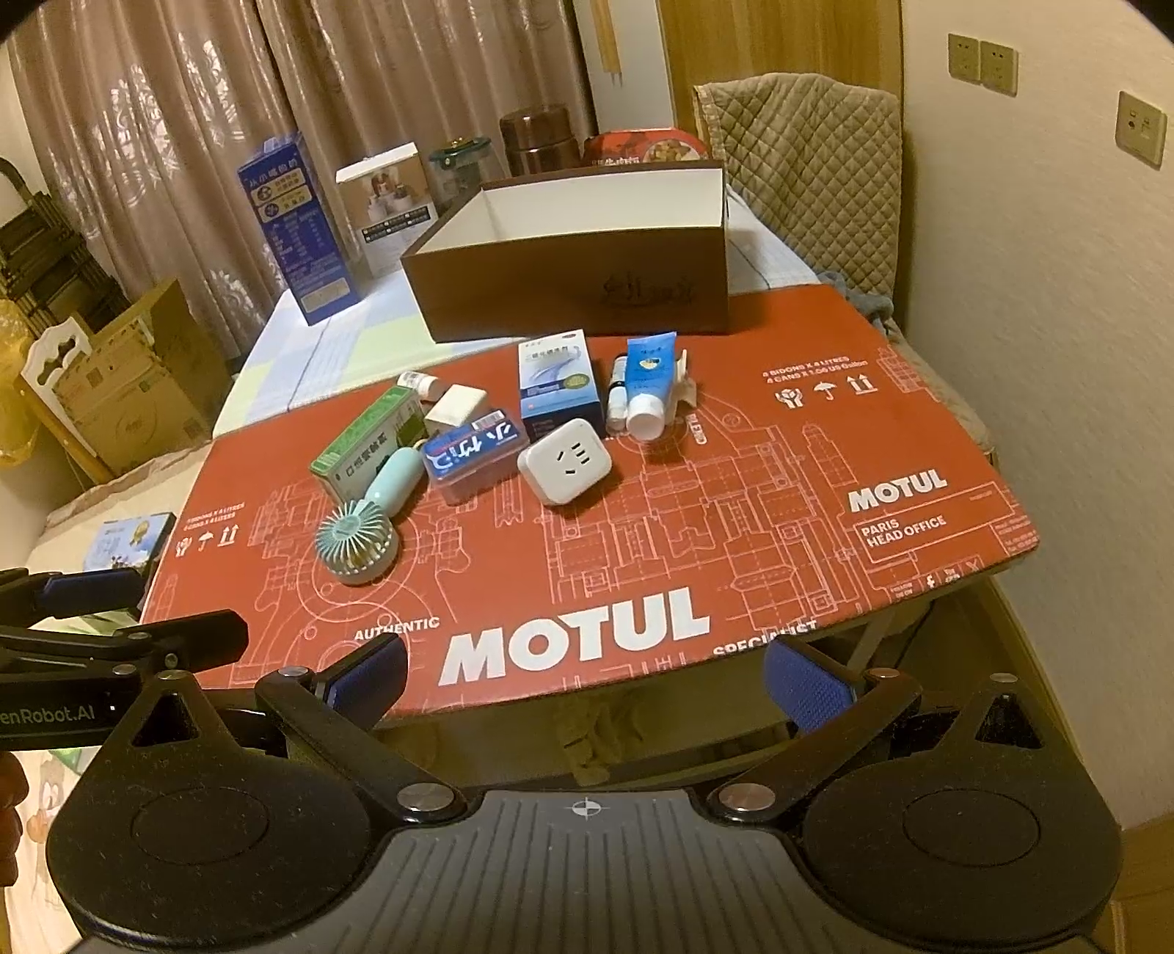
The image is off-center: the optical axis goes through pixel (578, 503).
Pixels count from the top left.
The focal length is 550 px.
- Relative to the camera, what is the 3D location of the white plug adapter? Give three values in cm along the axes x right, y up, z backward.
= (-1.3, 3.4, -40.0)
